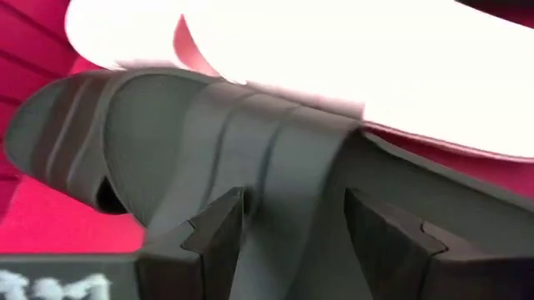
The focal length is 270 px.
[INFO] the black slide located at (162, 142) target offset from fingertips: left by 66 millimeters, then up by 10 millimeters, then forward by 37 millimeters
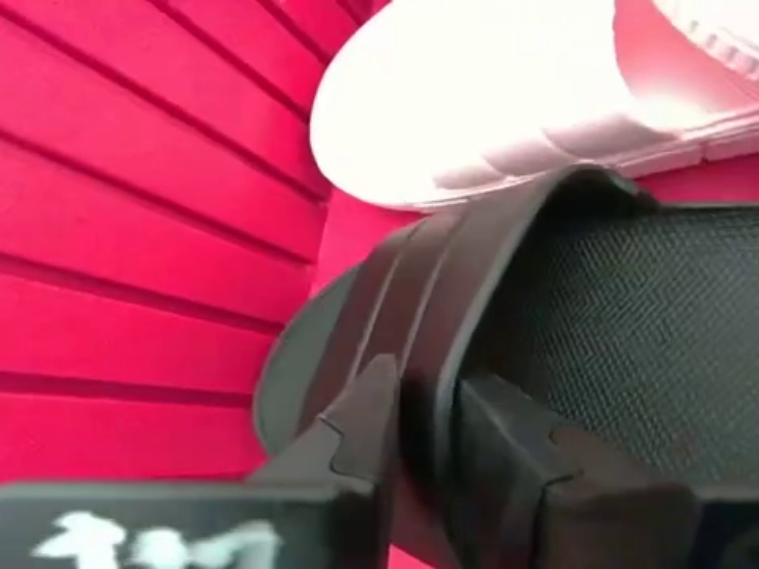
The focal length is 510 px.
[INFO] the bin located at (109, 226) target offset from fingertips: left by 97 millimeters, then up by 15 millimeters, then forward by 68 millimeters
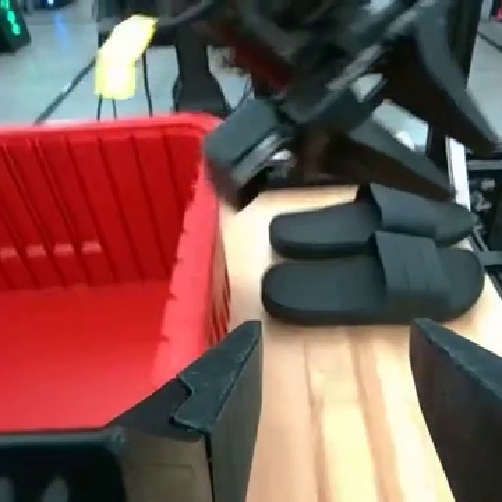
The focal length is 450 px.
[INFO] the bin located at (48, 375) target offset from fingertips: left by 260 millimeters, then down by 212 millimeters, then forward by 285 millimeters
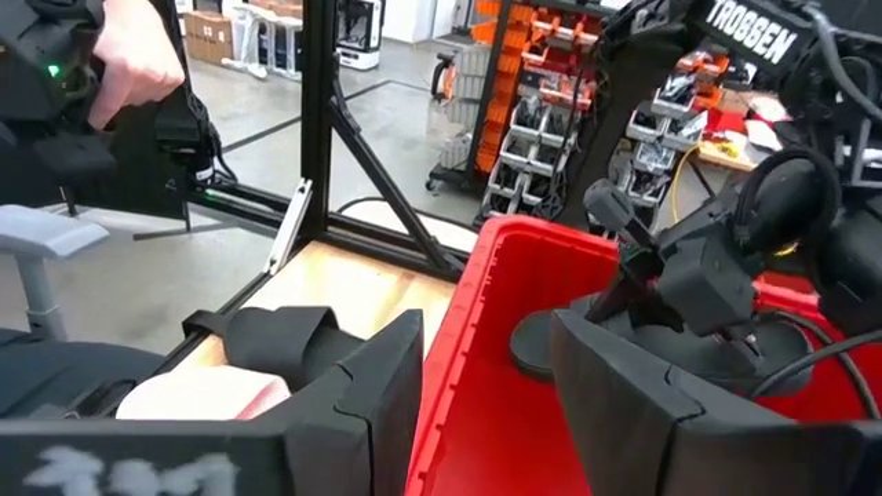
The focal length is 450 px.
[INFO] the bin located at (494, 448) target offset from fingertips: right by 41 millimeters, then down by 297 millimeters, then forward by 261 millimeters
